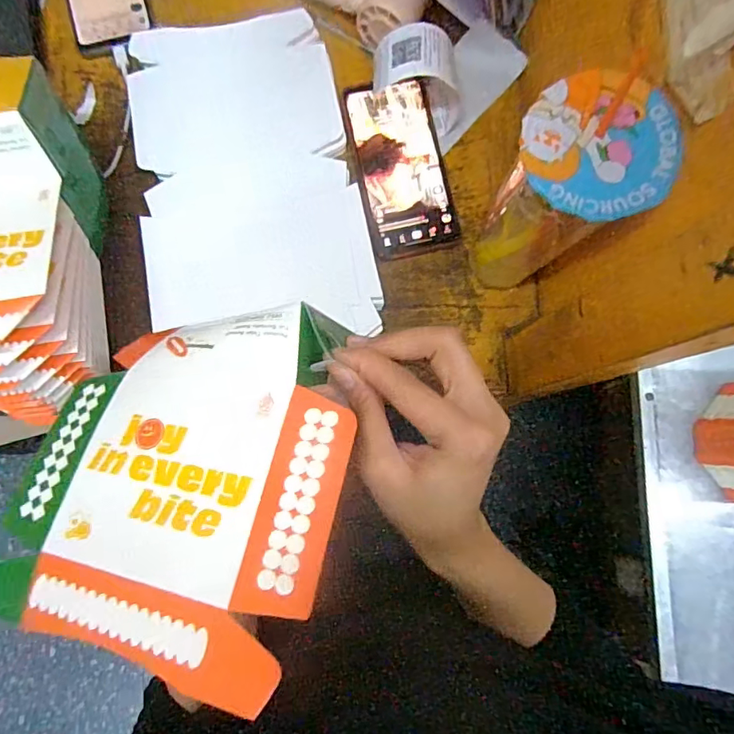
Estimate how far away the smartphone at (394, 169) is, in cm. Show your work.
Opposite edges: (380, 89), (419, 251)
Real size parallel to the image plane ≈ 15.3 cm
Apparent size = sqrt((419 - 380)^2 + (251 - 89)^2) = 167 px
Focal length ≈ 520 px
Distance = focal length * real size / apparent size = 520 * 15.3 / 167 = 47.6 cm
